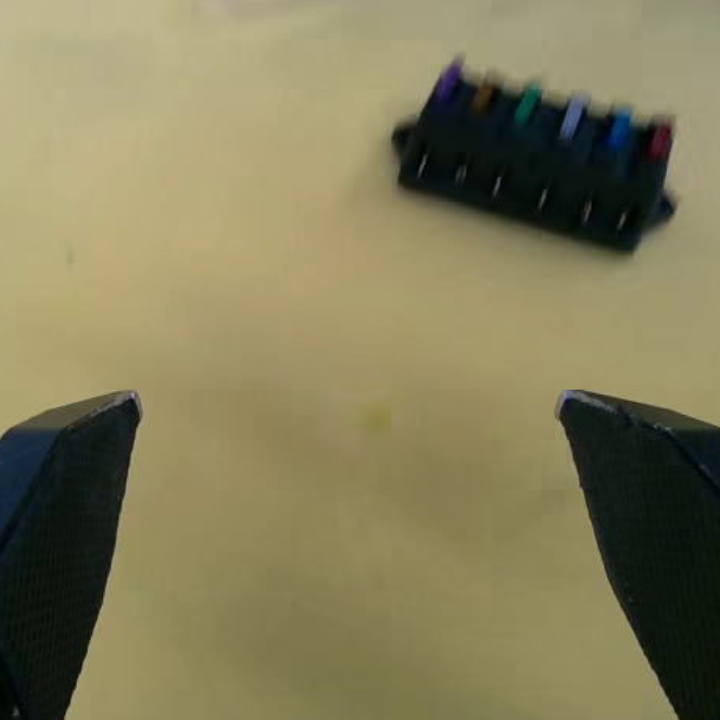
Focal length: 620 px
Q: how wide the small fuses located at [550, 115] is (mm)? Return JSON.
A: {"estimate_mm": 44}
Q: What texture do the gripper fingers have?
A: Their inner faces have a fine, grid-like texture.
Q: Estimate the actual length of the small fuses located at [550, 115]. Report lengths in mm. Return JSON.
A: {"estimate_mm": 96}
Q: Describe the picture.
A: A black block with a row of six differently coloured pieces lies on a plain yellowish surface, with two dark gripper fingers open in the foreground.
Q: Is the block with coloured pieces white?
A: No, the block holding the coloured pieces is black.
